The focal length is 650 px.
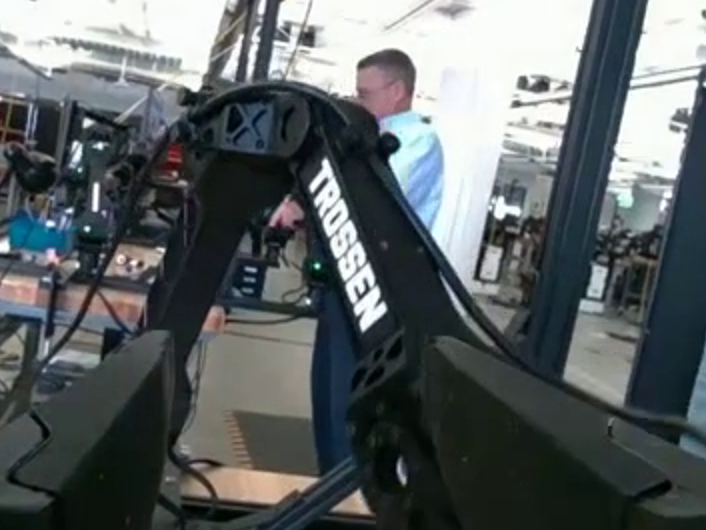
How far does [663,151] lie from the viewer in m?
4.352

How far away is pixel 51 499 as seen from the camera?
54 millimetres

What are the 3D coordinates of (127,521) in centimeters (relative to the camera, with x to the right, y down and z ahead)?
(-2.7, 3.1, 7.4)

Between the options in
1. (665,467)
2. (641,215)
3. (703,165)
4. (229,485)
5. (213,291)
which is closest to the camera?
(665,467)

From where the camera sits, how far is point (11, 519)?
4.5cm

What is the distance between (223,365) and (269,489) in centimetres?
294.6

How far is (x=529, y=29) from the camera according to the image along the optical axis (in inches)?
163.61

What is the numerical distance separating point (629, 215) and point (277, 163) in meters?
4.655

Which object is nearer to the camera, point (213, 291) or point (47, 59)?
point (213, 291)

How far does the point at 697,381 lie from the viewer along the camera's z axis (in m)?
2.162

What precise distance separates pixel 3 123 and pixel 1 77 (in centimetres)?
43.3

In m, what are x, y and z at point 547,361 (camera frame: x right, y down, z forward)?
(0.178, 0.090, 0.643)

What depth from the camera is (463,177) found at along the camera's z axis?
3.891 m

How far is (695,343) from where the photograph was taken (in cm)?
220.2

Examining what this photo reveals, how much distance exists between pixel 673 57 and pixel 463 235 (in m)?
1.624

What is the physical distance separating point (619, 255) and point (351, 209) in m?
4.685

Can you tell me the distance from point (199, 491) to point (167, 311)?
27.2 cm

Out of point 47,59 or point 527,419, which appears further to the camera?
point 47,59

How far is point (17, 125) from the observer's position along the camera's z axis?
13.661 feet

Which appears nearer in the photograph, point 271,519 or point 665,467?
point 665,467

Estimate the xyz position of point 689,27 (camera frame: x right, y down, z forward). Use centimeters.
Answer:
(184.6, -133.1, 389.1)

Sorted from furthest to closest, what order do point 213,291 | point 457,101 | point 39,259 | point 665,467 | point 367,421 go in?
1. point 457,101
2. point 39,259
3. point 213,291
4. point 367,421
5. point 665,467

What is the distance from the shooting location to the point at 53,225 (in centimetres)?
180.0
